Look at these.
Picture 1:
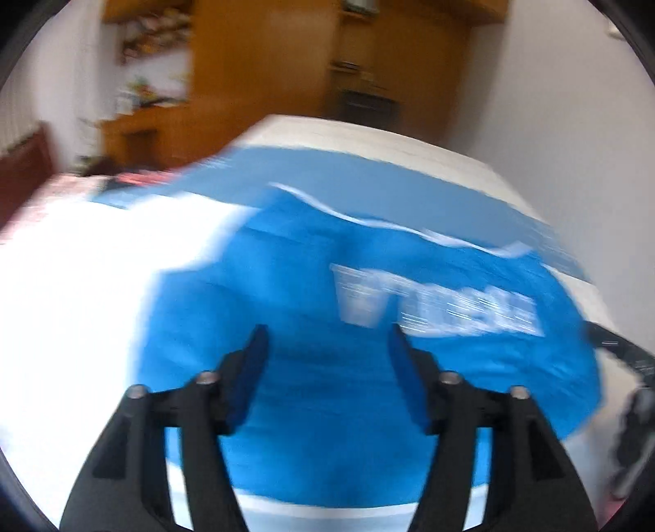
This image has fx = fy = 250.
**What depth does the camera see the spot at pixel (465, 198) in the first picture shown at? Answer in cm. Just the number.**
52.0

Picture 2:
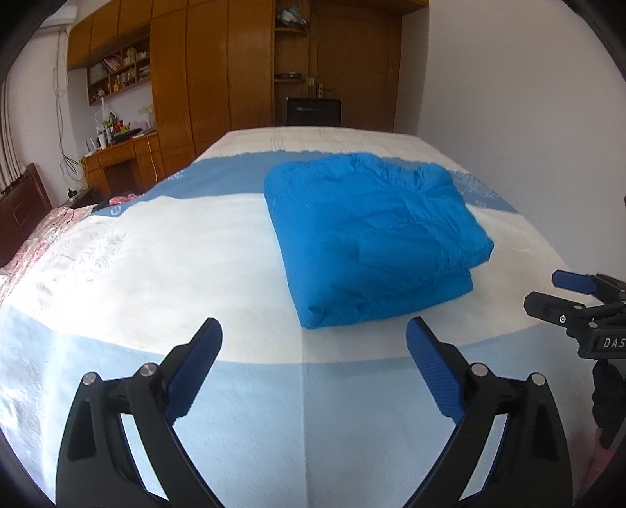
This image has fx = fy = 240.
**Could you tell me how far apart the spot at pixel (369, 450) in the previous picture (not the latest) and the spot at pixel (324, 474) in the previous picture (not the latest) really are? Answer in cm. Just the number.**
3.4

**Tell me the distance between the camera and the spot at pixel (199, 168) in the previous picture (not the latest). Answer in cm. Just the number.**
40.8

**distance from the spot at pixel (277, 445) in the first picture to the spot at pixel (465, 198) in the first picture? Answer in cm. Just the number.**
59.9

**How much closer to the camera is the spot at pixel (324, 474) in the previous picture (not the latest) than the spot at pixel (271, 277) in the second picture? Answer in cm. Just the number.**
15.5

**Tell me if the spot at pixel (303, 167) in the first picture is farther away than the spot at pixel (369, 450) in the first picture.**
yes

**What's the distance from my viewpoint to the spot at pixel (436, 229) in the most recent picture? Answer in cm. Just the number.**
20.1

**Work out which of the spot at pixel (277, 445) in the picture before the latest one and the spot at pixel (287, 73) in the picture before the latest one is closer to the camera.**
spot at pixel (277, 445) in the picture before the latest one

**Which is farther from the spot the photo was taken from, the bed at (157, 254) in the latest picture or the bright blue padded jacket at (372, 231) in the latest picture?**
bed

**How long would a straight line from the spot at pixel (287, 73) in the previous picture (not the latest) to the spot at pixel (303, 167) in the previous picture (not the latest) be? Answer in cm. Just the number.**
150.7

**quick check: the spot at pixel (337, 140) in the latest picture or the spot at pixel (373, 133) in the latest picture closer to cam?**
spot at pixel (337, 140) in the latest picture

